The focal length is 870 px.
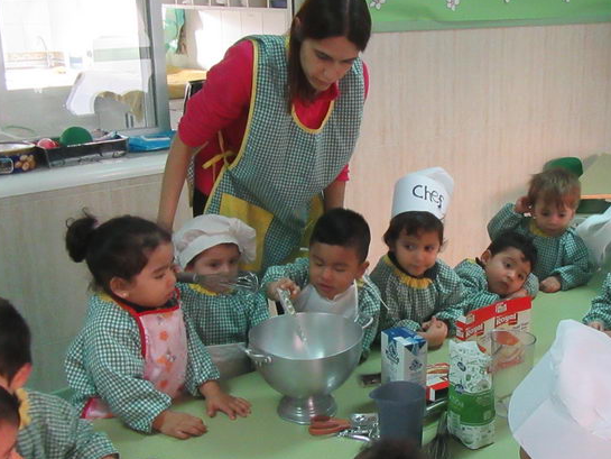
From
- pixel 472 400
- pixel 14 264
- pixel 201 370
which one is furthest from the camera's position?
pixel 14 264

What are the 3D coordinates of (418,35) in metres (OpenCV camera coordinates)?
(0.50, -0.85, 3.81)

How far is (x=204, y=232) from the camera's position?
2076 mm

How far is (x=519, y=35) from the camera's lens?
13.7 feet

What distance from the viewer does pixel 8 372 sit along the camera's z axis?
4.84 ft

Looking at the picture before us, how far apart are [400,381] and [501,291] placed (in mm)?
705

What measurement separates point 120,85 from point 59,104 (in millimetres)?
239

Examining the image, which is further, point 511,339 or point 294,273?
point 294,273

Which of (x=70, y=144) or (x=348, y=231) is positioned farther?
(x=70, y=144)

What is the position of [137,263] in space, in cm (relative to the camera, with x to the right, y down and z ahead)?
(-32, 6, 171)

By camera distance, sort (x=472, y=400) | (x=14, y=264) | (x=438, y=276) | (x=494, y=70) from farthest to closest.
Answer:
(x=494, y=70)
(x=14, y=264)
(x=438, y=276)
(x=472, y=400)

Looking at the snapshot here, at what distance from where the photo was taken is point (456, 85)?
158 inches

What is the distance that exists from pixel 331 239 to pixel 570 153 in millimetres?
3016

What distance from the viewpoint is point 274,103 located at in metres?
2.11

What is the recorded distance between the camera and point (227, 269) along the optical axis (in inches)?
83.4

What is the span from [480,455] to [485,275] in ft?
2.70

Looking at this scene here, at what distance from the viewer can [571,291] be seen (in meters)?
2.39

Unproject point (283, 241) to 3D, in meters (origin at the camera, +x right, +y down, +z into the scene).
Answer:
(-0.06, 0.03, 2.35)

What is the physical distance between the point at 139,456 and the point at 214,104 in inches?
34.9

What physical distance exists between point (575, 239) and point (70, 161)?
1.77m

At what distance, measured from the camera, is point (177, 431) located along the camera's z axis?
1618 mm

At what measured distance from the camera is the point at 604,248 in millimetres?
2435
